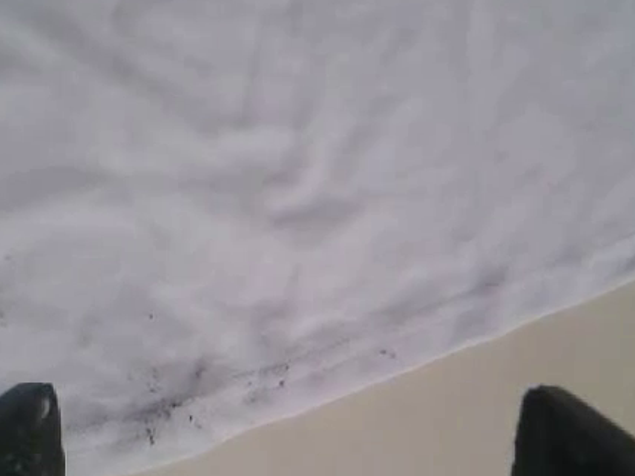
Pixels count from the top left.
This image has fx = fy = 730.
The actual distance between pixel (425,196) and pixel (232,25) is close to 9 centimeters.
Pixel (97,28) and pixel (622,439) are 19 centimeters apart.
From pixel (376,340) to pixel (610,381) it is 11 centimeters.
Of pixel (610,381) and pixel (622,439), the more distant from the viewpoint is pixel (610,381).
